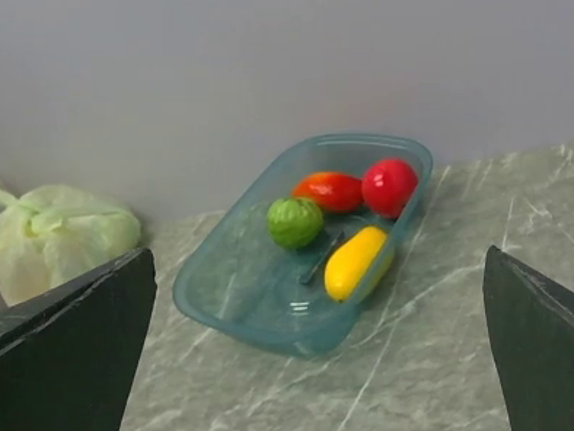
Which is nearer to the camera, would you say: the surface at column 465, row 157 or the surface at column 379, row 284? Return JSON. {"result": "surface at column 379, row 284"}
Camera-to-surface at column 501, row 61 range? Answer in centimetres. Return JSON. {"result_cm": 71.9}
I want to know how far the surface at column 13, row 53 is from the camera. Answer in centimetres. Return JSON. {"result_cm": 90.9}
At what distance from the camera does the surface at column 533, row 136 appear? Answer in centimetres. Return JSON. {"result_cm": 77.6}
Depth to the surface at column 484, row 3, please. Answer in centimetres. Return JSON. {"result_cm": 67.8}
